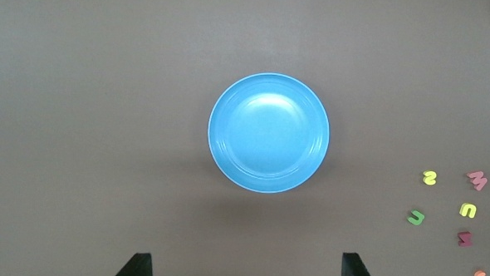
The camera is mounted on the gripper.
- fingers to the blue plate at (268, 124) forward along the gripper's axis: 38.2 cm
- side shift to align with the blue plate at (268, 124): right: 1.0 cm
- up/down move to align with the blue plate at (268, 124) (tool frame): up: 5.3 cm
